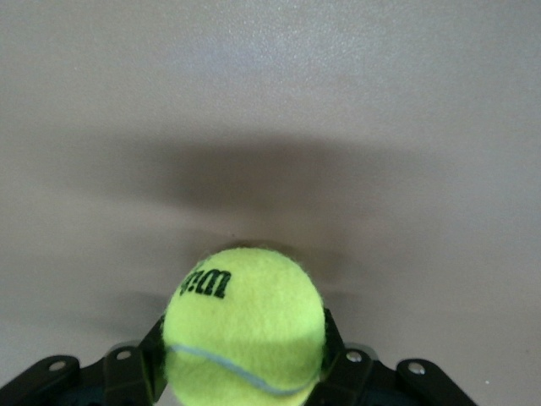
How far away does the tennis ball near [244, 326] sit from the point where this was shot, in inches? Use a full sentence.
Relative to the camera, the tennis ball near [244, 326] sits at a depth of 4.1 inches.
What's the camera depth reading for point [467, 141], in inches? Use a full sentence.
Point [467, 141] has a depth from the camera of 5.5 inches.
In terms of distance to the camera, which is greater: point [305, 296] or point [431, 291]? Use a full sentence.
In this photo, of point [305, 296] and point [431, 291], the more distant one is point [431, 291].
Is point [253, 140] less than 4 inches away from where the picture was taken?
no
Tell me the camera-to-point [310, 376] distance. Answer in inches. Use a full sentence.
From where the picture was taken, point [310, 376] is about 4.3 inches away.
